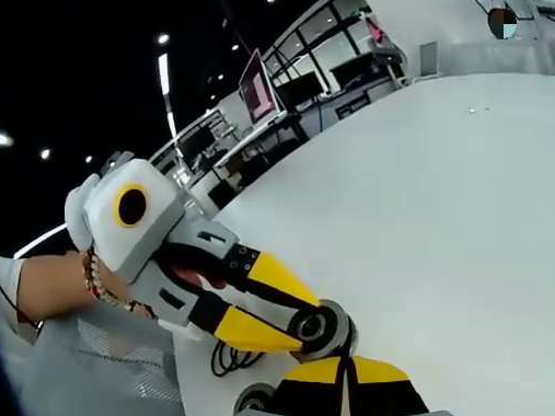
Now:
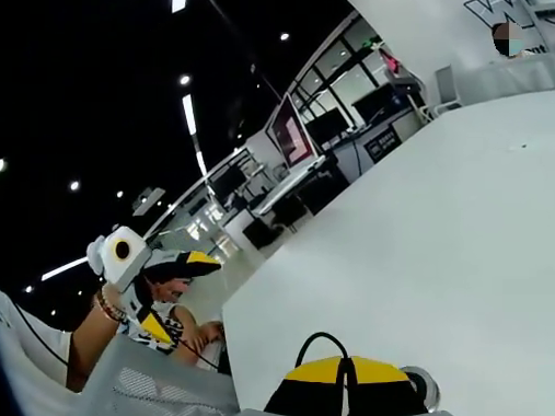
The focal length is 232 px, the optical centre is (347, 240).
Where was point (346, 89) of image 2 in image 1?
[327, 55]
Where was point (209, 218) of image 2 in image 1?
[177, 181]
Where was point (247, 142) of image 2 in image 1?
[220, 104]
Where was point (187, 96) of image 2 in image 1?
[164, 56]
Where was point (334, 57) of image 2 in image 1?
[319, 23]
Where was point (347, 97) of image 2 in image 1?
[326, 63]
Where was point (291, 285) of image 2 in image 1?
[236, 233]
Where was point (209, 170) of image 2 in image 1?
[179, 131]
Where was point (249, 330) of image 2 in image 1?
hidden
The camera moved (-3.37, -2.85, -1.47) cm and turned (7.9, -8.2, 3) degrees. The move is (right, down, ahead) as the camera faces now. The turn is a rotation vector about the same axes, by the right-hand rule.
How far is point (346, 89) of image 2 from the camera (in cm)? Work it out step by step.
In image 1: (327, 55)
Lens distortion: too large to triangulate
Estimated depth ≈ 313.1 cm
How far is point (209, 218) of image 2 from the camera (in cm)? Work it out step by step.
In image 1: (177, 181)
Lens distortion: too large to triangulate
Estimated depth ≈ 405.7 cm
